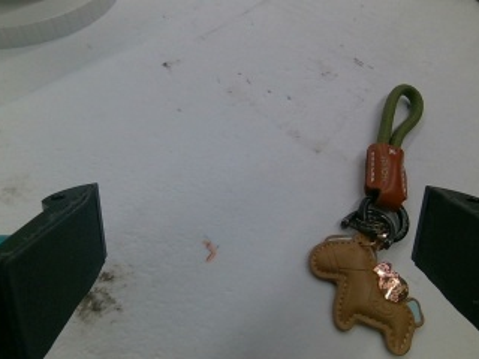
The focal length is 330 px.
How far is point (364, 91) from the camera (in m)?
0.234
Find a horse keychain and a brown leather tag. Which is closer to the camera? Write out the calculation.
Horse keychain: at (371, 302), depth ~ 14.8 cm
Brown leather tag: at (385, 175), depth ~ 17.8 cm
Depths: 14.8 < 17.8
Closer to the camera: horse keychain
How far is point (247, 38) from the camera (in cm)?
25.4
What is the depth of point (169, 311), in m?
0.146
